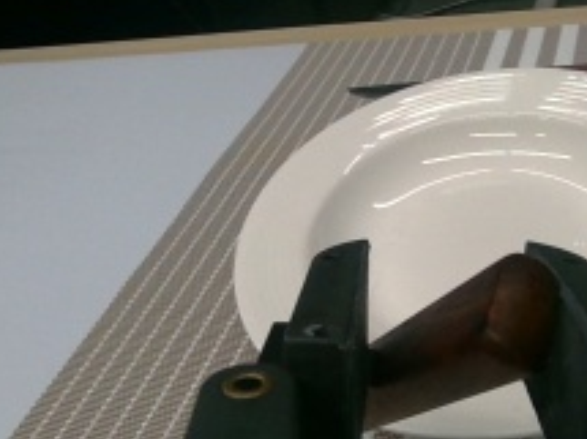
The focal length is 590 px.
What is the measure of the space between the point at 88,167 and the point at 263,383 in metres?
0.399

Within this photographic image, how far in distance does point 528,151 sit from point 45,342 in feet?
0.861

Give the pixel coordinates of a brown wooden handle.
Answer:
(451,334)

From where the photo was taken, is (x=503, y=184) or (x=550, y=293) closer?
(x=550, y=293)

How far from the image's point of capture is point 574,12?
0.406 meters

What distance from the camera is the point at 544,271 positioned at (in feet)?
0.278

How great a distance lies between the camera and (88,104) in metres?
0.521

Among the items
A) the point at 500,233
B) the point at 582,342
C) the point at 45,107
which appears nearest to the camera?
the point at 582,342

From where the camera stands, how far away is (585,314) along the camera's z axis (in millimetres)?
72

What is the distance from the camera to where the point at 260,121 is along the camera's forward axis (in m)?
0.419

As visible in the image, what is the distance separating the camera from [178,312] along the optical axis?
30.3cm

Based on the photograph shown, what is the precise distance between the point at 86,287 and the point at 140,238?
0.040 m

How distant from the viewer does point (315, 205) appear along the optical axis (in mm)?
285

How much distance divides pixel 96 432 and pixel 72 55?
0.515 meters

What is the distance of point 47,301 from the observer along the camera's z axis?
1.125 feet

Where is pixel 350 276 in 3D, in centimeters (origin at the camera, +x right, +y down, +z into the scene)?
(0.9, 0.9, 9.3)

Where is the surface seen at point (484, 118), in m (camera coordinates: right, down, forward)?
(0.099, -0.052, 0.296)

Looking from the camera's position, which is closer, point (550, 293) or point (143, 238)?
point (550, 293)
